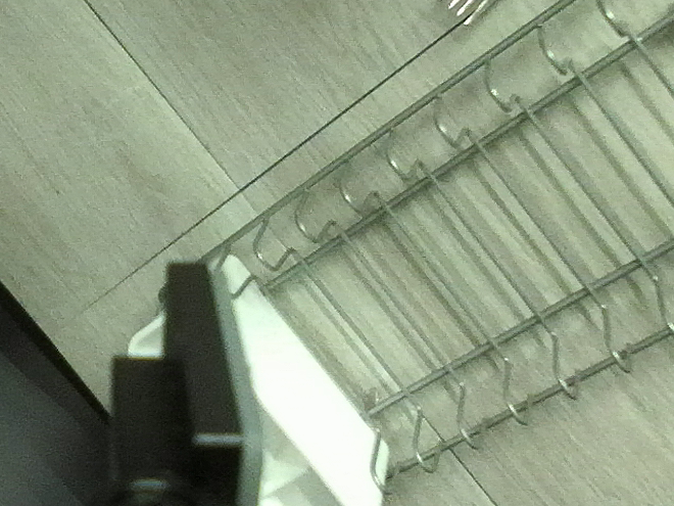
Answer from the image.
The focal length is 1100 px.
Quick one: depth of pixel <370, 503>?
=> Measured from the camera, pixel <370, 503> is 0.56 m away.
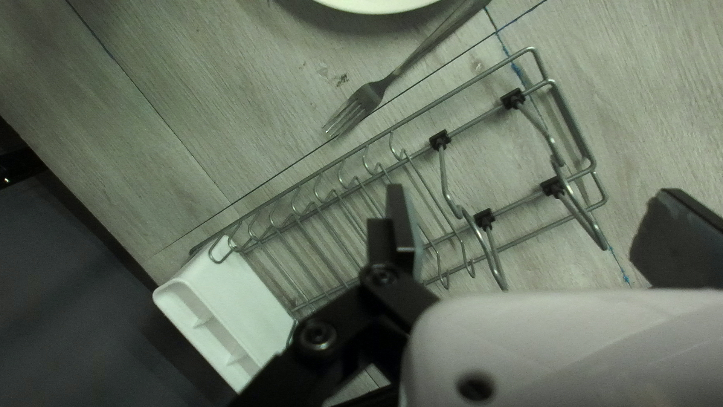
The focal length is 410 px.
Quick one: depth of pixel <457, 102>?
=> Measured from the camera, pixel <457, 102> is 0.36 m away.
